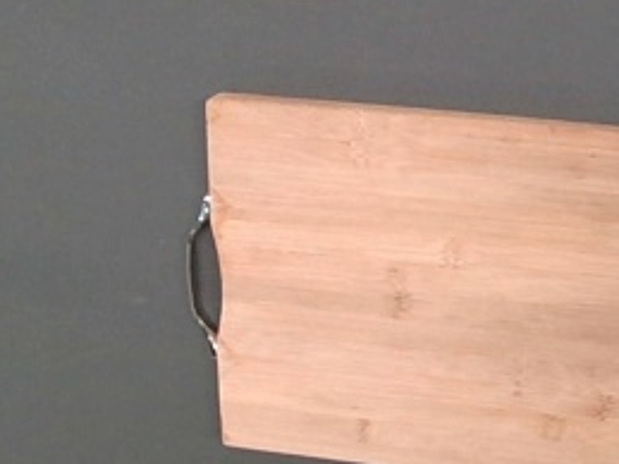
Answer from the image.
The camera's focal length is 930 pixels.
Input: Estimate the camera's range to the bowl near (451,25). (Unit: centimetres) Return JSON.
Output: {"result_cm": null}
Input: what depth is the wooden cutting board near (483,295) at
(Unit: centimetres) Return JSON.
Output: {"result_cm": 55.3}
